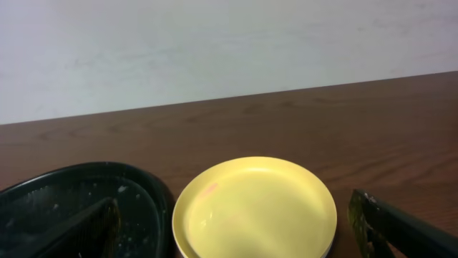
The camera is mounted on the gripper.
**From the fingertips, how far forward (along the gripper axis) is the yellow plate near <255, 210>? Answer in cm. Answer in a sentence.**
The remaining forward travel before the fingers are even with the yellow plate near <255, 210> is 14.9 cm.

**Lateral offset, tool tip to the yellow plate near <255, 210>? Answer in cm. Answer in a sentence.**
The TCP must translate sideways to align with the yellow plate near <255, 210>, by 3.4 cm to the right.

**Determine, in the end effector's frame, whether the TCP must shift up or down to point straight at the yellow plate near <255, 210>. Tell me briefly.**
The gripper should go down.

